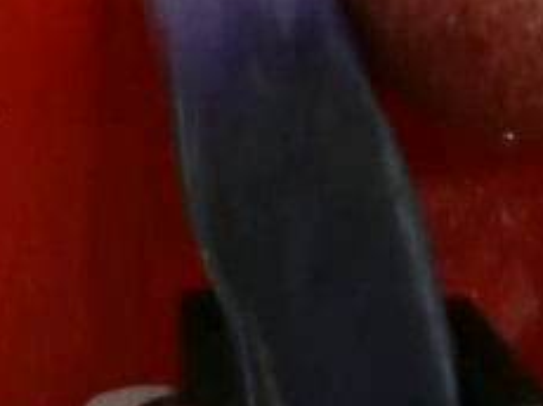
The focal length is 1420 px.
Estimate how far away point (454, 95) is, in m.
0.23
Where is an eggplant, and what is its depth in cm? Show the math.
Pixel: (338, 393)
Endpoints: (196, 242), (411, 187)
Size in the image = sqrt((411 - 196)^2 + (242 - 187)^2) = 222 px
True size ≈ 2.8 cm
Distance = focal length * true size / size in the image = 1420 * 2.8 / 222 = 17.9 cm
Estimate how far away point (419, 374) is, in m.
0.16
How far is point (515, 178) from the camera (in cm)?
25.1
